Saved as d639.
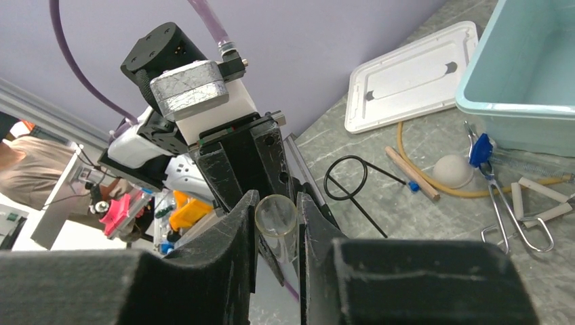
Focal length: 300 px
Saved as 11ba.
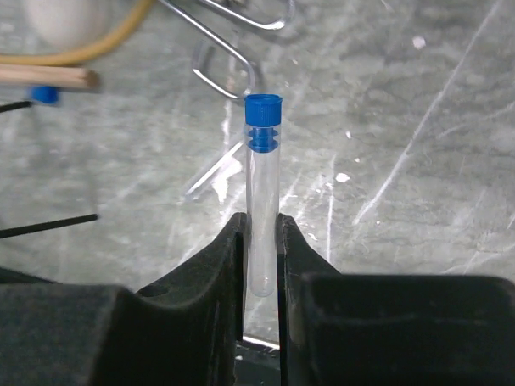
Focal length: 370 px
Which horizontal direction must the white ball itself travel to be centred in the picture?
right

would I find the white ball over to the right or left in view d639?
right

